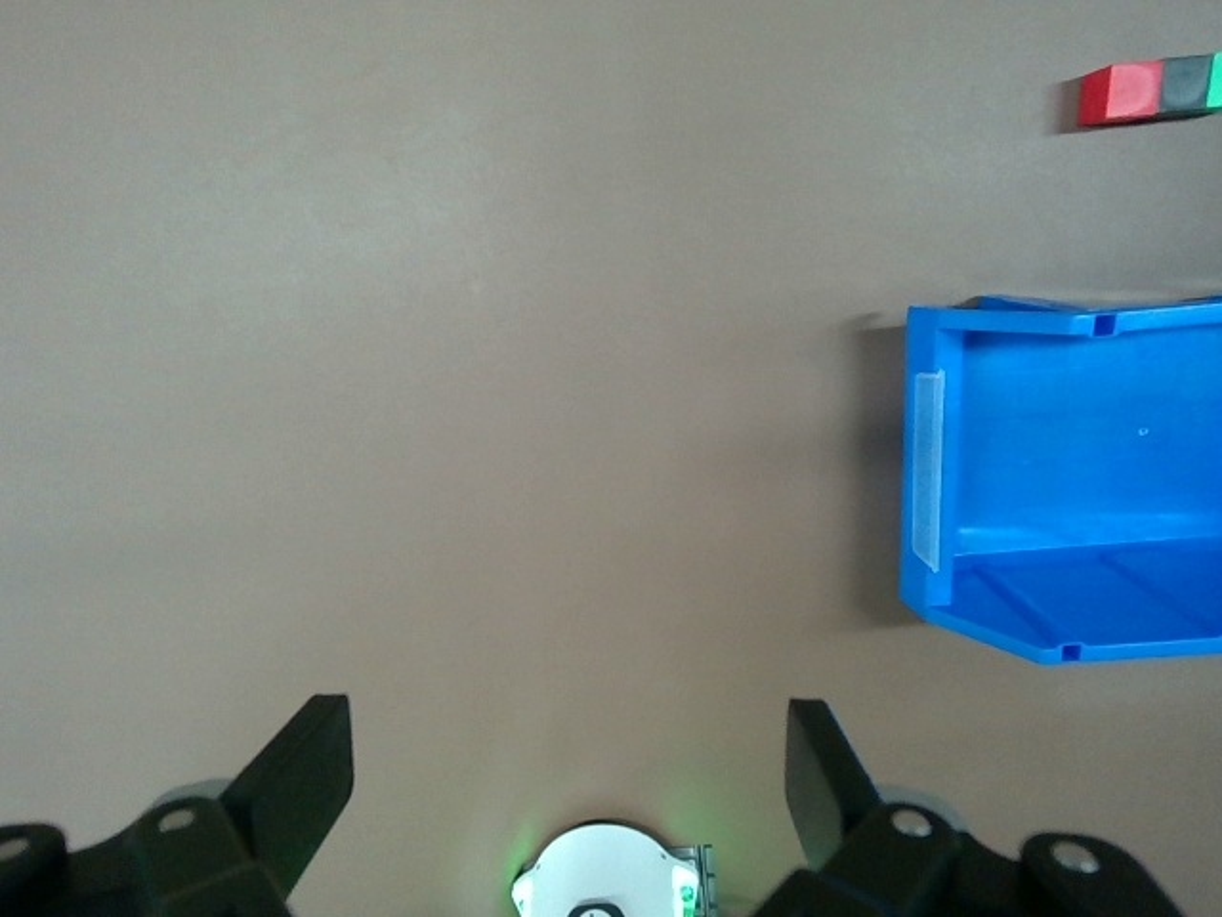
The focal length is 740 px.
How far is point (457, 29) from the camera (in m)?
0.520
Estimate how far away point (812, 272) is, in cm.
56.0
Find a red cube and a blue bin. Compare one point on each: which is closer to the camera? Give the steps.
Red cube: pixel (1121, 94), depth ≈ 48.9 cm
Blue bin: pixel (1062, 425), depth ≈ 58.9 cm
Depths: 48.9 < 58.9
Answer: red cube
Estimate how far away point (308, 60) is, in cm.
52.9
